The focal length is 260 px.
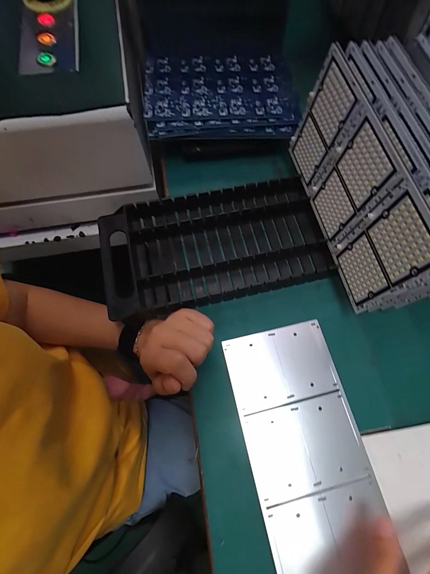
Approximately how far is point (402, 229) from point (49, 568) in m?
0.384

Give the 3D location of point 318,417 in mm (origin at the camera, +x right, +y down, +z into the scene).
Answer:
(109, 139, 253)

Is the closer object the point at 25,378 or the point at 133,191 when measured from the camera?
the point at 25,378

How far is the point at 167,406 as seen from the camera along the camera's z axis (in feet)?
1.579

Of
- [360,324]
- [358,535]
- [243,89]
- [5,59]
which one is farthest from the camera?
[5,59]

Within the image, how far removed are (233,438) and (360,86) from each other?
0.392m

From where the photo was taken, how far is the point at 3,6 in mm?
402

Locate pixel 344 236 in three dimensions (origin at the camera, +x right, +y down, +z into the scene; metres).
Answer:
(0.144, -0.053, 0.278)

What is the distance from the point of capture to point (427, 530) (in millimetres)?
214

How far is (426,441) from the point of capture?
243mm

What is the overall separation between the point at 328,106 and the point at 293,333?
0.804ft

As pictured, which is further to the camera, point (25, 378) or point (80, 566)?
point (80, 566)

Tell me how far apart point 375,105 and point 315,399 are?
11.36 inches

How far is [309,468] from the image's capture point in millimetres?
235

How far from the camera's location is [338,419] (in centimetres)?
25.1

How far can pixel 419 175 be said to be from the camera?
0.687ft

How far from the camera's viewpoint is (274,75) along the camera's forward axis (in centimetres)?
38.3

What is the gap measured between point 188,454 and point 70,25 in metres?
0.617

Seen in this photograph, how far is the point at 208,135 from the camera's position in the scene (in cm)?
36.0

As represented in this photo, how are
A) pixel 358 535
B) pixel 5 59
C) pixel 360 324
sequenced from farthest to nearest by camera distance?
pixel 5 59 → pixel 360 324 → pixel 358 535

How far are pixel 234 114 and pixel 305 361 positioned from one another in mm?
330

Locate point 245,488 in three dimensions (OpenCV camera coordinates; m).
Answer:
(0.037, 0.235, 0.279)

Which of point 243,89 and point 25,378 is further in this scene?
point 243,89
